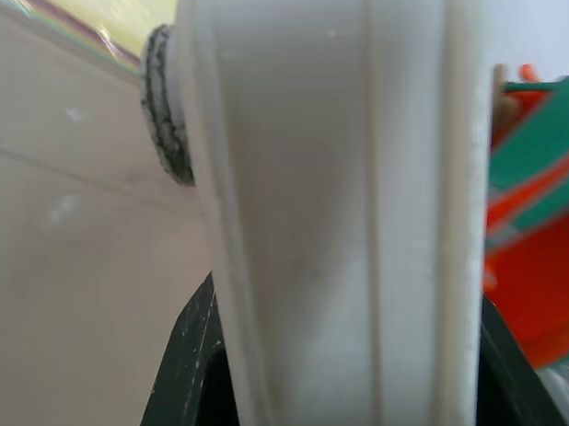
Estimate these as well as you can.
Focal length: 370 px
Camera-to-point 177,120 range, in millimeters?

62

Tell me the distance from the viewpoint to point 318,399. Measure in millimeters.

59

Less than 28 millimeters from the camera: is that where point 322,306 is? True or false?

false

Can you tell if point 284,418 is more than 24 millimeters away from the camera? True or false?

true

Please give distance of point 362,381 from point 318,399. Measure in millimeters.

8

How much distance separates the camera from point 362,381, in millimeters?

58

how far point 177,120 from point 284,418
Measure in millimeters.

54

Depth reading at point 190,321, in millimeters?

68

